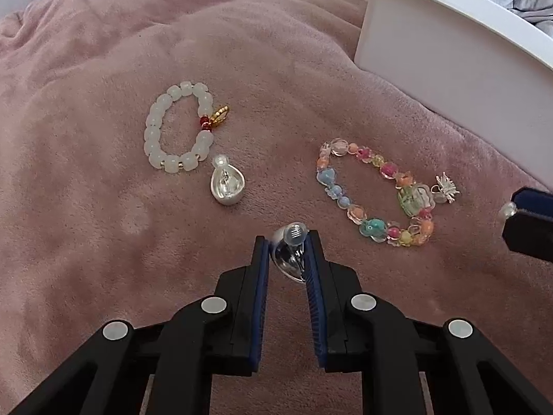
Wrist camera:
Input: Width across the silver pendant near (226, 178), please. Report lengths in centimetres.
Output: 1.9 cm
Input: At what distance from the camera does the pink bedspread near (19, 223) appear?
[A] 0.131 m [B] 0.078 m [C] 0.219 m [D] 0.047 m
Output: A
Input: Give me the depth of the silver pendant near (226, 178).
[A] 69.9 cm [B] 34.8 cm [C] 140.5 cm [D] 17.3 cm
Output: D
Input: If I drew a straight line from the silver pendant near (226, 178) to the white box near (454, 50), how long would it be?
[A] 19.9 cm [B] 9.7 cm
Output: A
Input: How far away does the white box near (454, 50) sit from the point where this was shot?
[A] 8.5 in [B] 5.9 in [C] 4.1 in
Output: A
